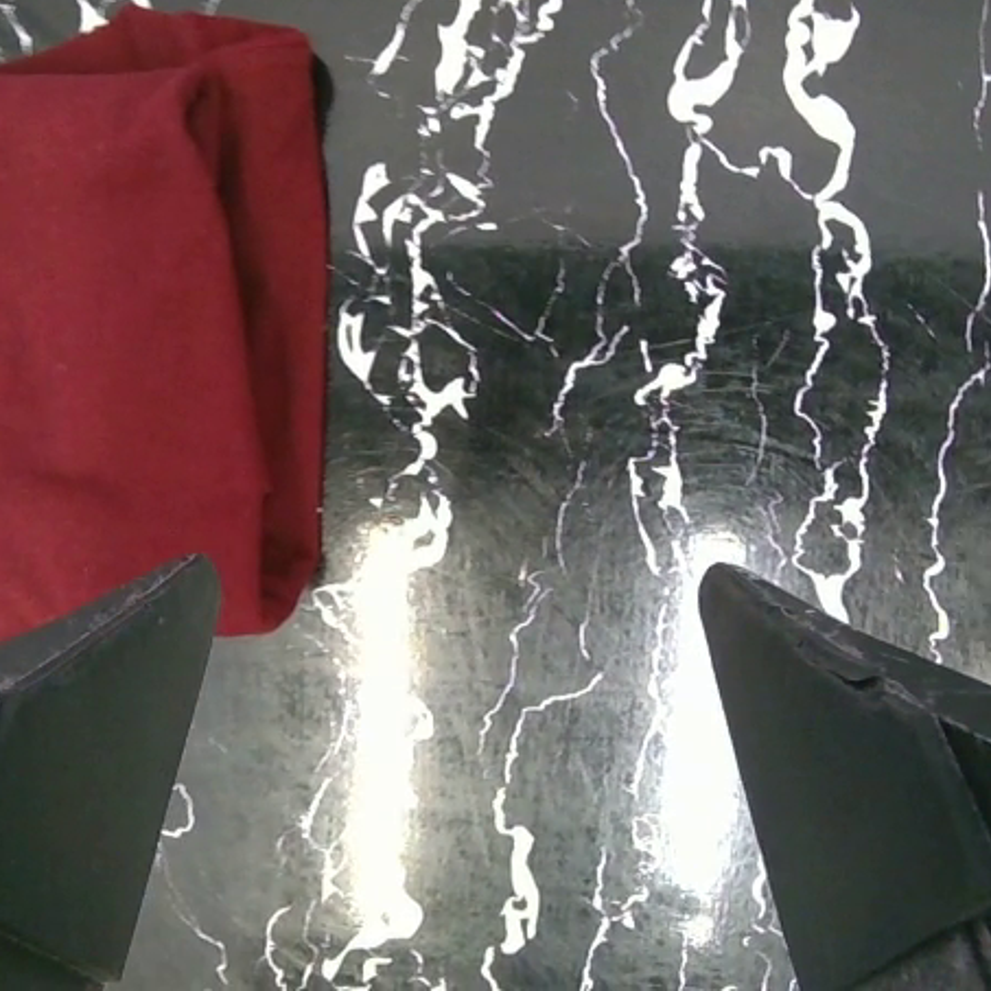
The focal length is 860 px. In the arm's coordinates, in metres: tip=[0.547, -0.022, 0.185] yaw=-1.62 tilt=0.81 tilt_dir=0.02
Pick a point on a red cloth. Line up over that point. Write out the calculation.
Red cloth: at (51, 274)
Where the gripper would land: (496, 502)
Offset right in the image ≈ -0.152 m
Offset up in the image ≈ 0.079 m
Image right, in the arm's axes = (cos(yaw), sin(yaw)) = (cos(-1.62), sin(-1.62)) = (-0.049, -0.999)
Image up, in the arm's axes = (-sin(yaw), cos(yaw)) = (0.999, -0.049)
Move = offset right · image right + offset up · image up = -0.152 · (-0.049, -0.999) + 0.079 · (0.999, -0.049) = (0.086, 0.148) m
New position = tip + move = (0.547, -0.022) + (0.086, 0.148) = (0.633, 0.126) m
Length of the move = √(0.086² + 0.148²) = 0.171 m
Already lined up (within 0.02 m)? 0.171 ≥ 0.02, so no
